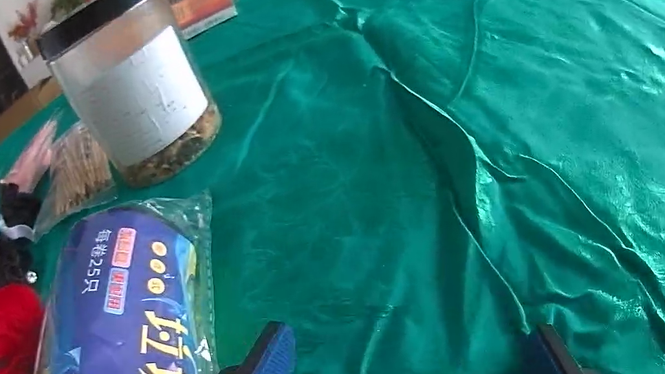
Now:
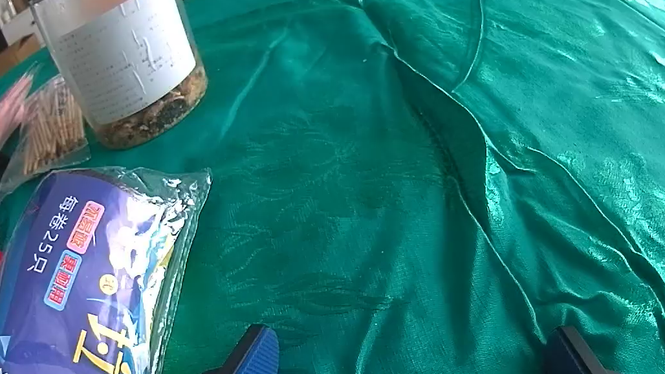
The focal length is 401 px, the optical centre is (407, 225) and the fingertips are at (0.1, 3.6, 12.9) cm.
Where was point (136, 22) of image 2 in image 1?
[146, 71]
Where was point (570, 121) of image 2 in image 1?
[562, 123]
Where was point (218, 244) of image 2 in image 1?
[239, 267]
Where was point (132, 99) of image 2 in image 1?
[151, 141]
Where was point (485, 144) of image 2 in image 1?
[475, 156]
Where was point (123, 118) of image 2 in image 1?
[145, 158]
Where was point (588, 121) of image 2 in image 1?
[581, 121]
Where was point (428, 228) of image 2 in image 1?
[424, 240]
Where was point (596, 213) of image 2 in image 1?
[585, 212]
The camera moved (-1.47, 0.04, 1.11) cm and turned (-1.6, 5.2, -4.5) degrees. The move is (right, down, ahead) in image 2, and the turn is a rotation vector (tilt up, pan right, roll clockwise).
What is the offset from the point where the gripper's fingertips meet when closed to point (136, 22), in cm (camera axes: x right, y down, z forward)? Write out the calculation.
Match in image 1: (146, 71)
Lens distortion: too large to triangulate
Estimated depth ≈ 13.8 cm
Right of the camera ≈ -12.7 cm
Down from the camera ≈ -9.5 cm
From the fingertips = (right, down, depth) - fingertips = (-12.7, -9.5, 13.8) - (0.1, 3.6, 12.9) = (-12.8, -13.1, 0.9) cm
Between the fingers? no
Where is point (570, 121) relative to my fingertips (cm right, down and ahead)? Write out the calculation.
Match in image 1: (562, 123)
Lens distortion: large, but it mostly cancels out here
Corrected for the turn = (562, 123) rotated by (1.6, -5.2, 4.5) degrees = (530, 125)
Shift in x = 530 - 570 = -40 px
Pixels from centre = 530 - 407 = 123 px
Depth = (focal length * move right - pixels from centre * move ahead) / shift = (401 * (-1.47) - 123 * 1.11) / (-40) = (-589.47 - 136.53) / (-40) = -726 / (-40) = 18.1 cm
Right of the camera ≈ 8.1 cm
Down from the camera ≈ -5.1 cm
From the fingertips = (right, down, depth) - fingertips = (8.1, -5.1, 18.1) - (0.1, 3.6, 12.9) = (8.0, -8.7, 5.2) cm
Between the fingers? no
